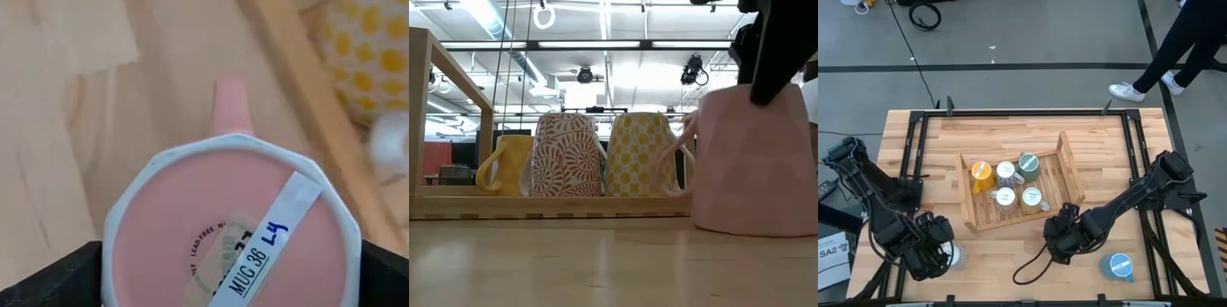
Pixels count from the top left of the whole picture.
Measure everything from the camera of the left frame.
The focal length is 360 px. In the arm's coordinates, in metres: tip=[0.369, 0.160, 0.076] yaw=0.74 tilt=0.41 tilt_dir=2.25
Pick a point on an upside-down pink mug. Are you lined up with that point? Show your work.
Upside-down pink mug: at (226, 273)
Where the gripper would land: (232, 254)
Offset right in the picture ≈ -0.004 m
Offset up in the picture ≈ -0.003 m
Picture right, in the arm's axes = (cos(yaw), sin(yaw)) = (cos(0.74), sin(0.74)) = (0.738, 0.674)
Picture up, in the arm's axes = (-sin(yaw), cos(yaw)) = (-0.674, 0.738)
Move = offset right × picture right + offset up × picture up = -0.004 × (0.738, 0.674) + (-0.003) × (-0.674, 0.738) = (-0.001, -0.005) m
New position = tip + move = (0.369, 0.160) + (-0.001, -0.005) = (0.368, 0.155) m
Length of the move = √((-0.001)² + (-0.005)²) = 0.005 m
Lined up (within 0.02 m)? 0.005 < 0.02, so yes
